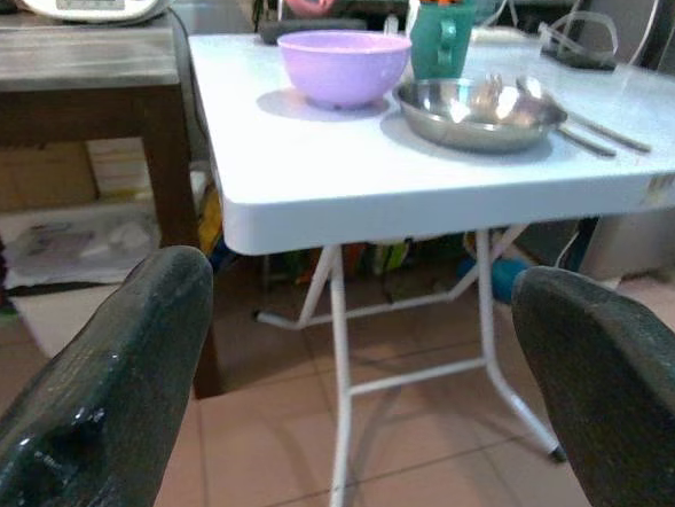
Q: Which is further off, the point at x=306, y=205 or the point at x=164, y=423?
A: the point at x=306, y=205
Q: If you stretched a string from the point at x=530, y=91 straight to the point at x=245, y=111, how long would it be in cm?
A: 32.2 centimetres
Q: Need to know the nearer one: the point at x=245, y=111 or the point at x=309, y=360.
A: the point at x=245, y=111
